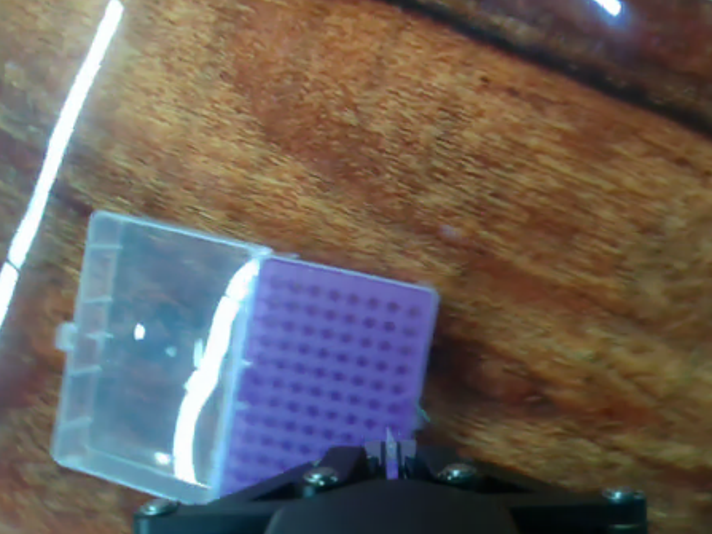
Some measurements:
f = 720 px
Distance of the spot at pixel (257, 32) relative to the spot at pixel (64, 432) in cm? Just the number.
22.4
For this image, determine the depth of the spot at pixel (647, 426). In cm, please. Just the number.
35.6
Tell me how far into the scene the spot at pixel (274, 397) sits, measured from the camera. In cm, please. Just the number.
32.9
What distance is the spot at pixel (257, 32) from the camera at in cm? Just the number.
36.4
